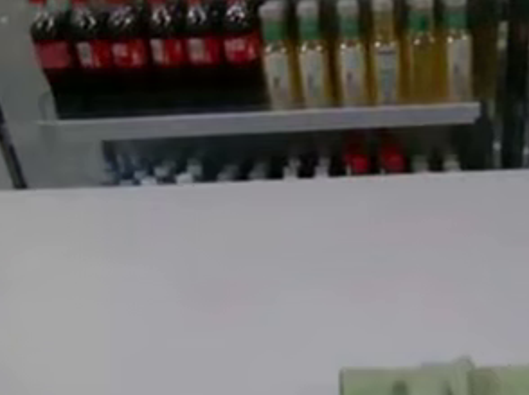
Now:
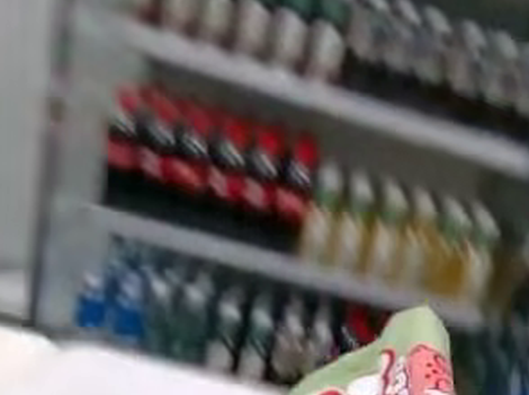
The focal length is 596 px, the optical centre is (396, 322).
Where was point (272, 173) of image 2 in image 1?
[208, 22]
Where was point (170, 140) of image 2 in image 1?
[91, 22]
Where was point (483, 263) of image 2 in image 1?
[461, 42]
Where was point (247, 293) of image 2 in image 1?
[242, 168]
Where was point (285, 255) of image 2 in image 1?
[258, 110]
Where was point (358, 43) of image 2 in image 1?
out of view
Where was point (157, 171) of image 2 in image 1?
[96, 62]
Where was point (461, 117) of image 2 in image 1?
out of view
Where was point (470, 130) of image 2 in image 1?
out of view
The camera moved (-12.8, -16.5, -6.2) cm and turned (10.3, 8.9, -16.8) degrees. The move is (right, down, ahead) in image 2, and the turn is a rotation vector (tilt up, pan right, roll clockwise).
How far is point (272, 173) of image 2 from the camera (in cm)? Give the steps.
In image 1: (208, 22)
Lens distortion: small
Corrected for the turn = (208, 22) rotated by (-10.3, -8.9, 16.8) degrees = (200, 82)
Parallax in y = 82 − 173 = -91 px
Pixels from centre = 82 − 322 = -240 px
Depth = (focal length × move down − pixels from centre × move ahead) ÷ parallax = (596 × (-16.5) − (-240) × (-6.2)) ÷ (-91) = (-9834 − 1488) ÷ (-91) = -11322 ÷ (-91) = 124.4 cm
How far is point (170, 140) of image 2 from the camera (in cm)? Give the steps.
In image 1: (91, 22)
Lens distortion: small
Corrected for the turn = (91, 22) rotated by (-10.3, -8.9, 16.8) degrees = (86, 41)
Parallax in y = 41 − 140 = -99 px
Pixels from centre = 41 − 322 = -281 px
Depth = (focal length × move down − pixels from centre × move ahead) ÷ parallax = (596 × (-16.5) − (-281) × (-6.2)) ÷ (-99) = (-9834 − 1742.2) ÷ (-99) = -11576.2 ÷ (-99) = 116.9 cm
